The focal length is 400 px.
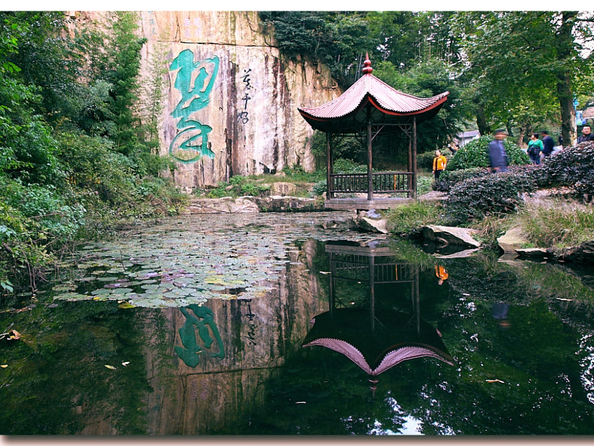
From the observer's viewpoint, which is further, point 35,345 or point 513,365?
point 35,345

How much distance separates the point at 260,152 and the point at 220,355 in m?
14.6

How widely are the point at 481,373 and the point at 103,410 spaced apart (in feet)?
5.47

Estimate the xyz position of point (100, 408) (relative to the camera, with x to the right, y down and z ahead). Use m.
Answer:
(-0.80, 0.75, 1.61)

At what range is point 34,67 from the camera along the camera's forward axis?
6639 millimetres

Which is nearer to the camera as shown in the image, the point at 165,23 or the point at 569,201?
the point at 569,201

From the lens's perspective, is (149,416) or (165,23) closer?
(149,416)

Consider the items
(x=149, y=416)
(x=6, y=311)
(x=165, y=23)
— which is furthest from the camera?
(x=165, y=23)

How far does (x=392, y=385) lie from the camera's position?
176cm

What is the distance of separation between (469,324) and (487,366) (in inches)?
24.3

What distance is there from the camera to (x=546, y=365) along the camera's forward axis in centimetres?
190

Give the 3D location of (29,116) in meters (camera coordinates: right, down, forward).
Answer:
(-3.42, -1.36, 5.09)

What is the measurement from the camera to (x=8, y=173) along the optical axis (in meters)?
4.59

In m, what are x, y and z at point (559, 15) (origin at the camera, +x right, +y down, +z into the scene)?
(5.47, -4.32, 8.16)

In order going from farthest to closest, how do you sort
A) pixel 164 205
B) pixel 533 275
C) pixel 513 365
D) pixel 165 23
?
pixel 165 23 → pixel 164 205 → pixel 533 275 → pixel 513 365

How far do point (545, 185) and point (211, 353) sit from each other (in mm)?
6076

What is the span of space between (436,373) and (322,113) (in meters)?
7.64

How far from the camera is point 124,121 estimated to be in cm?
1245

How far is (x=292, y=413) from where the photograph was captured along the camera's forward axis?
1549 mm

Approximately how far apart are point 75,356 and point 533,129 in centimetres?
2282

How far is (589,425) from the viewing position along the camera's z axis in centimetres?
144

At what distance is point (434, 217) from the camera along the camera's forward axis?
7.32 metres

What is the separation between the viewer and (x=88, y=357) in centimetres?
213
